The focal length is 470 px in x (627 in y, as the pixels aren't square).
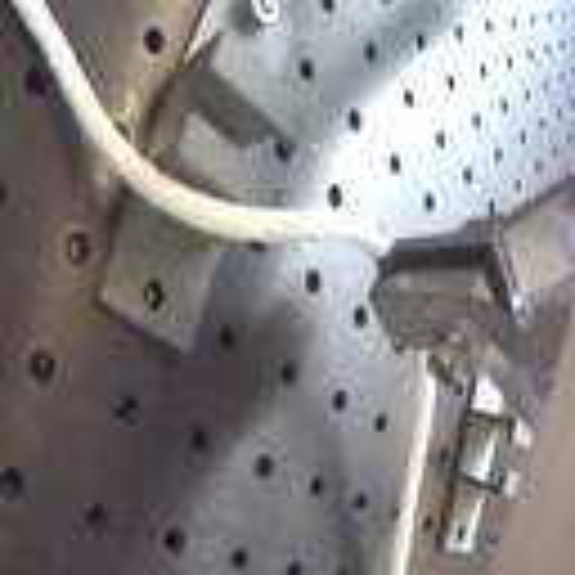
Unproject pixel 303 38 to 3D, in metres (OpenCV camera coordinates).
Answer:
(0.004, -0.066, 0.154)

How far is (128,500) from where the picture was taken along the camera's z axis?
0.122 metres

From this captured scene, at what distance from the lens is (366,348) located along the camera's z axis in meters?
0.176

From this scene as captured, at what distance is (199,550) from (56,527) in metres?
0.045

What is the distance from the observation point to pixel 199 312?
5.16 inches

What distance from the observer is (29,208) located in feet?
0.343

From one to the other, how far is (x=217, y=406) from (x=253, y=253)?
0.037 m

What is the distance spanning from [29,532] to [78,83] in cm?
8.7

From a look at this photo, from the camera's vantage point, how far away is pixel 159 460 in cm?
12.8

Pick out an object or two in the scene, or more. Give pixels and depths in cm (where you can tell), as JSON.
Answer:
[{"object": "cable", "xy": [213, 208]}, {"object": "metal clip", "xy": [190, 145], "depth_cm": 10.2}]

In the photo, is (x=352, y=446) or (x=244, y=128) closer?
(x=244, y=128)

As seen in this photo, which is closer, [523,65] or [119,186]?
[119,186]

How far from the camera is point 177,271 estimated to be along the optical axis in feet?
0.416

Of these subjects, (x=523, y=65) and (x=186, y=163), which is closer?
(x=186, y=163)

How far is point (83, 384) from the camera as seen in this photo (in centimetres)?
11.4

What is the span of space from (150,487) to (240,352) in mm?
41

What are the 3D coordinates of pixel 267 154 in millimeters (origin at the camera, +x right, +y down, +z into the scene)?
(-8, -32, 147)

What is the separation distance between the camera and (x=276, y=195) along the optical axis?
0.118 metres
